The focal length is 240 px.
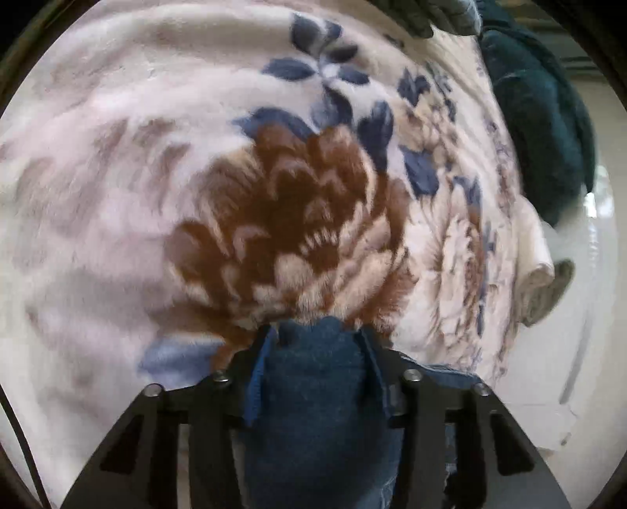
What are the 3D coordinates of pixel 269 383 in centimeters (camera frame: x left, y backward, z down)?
(2.0, -8.7, 4.7)

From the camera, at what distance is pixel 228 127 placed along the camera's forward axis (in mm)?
81

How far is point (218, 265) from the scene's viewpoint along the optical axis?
8.7cm

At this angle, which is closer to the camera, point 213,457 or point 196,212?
point 213,457

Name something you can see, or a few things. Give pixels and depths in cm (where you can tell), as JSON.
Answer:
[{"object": "blanket", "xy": [274, 212], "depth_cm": 9.9}, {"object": "dark blue jeans", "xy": [318, 396]}, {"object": "dark teal cloth", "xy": [541, 118]}]

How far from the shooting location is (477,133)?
0.782ft

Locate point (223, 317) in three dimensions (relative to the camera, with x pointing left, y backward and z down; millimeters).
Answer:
(39, -91, 21)

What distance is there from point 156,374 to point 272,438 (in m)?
0.054

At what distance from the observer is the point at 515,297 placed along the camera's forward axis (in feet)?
1.449

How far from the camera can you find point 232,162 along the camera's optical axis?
0.084 metres

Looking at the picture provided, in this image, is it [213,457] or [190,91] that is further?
[190,91]

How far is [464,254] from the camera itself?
20.9 cm

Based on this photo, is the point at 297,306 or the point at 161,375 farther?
the point at 297,306

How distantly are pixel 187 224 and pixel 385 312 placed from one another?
0.123m

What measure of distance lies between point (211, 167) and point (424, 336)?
0.630ft

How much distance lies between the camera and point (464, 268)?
21.2cm

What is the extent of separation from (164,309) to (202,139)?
67mm

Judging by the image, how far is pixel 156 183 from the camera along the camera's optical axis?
0.068 m
